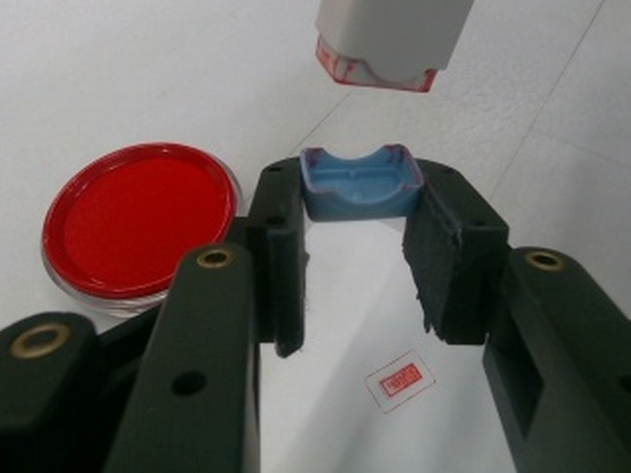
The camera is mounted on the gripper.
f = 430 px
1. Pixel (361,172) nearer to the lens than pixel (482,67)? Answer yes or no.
Yes.
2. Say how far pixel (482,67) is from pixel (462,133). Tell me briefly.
Close to 5.9 centimeters.
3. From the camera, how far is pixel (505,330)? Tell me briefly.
That's 7.4 centimeters.
